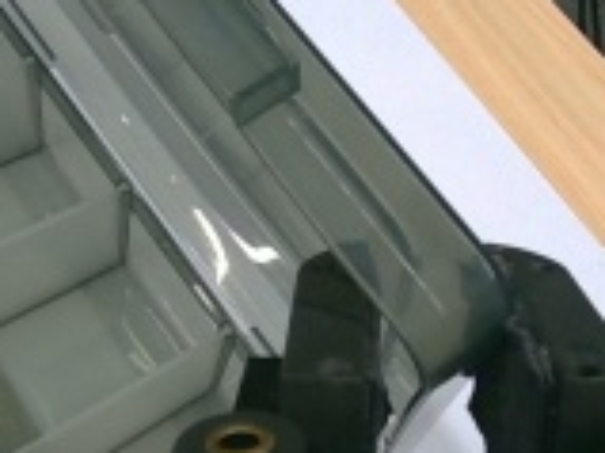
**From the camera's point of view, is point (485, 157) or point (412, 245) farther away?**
Point (485, 157)

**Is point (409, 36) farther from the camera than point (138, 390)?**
Yes

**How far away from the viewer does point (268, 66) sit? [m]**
About 0.100 m

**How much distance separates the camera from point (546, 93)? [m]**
About 0.368 m

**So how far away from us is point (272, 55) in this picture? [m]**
About 0.100 m

